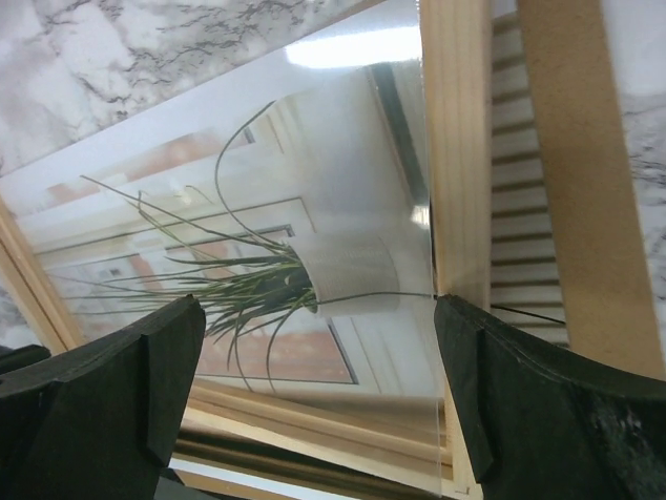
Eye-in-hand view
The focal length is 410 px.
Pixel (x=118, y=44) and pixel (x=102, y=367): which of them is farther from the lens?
pixel (x=118, y=44)
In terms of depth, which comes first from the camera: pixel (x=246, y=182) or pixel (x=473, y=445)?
pixel (x=473, y=445)
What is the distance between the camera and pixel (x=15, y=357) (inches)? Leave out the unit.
12.2
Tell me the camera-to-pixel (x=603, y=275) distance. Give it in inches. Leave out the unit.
5.8
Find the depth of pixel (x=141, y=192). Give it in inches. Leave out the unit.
8.7
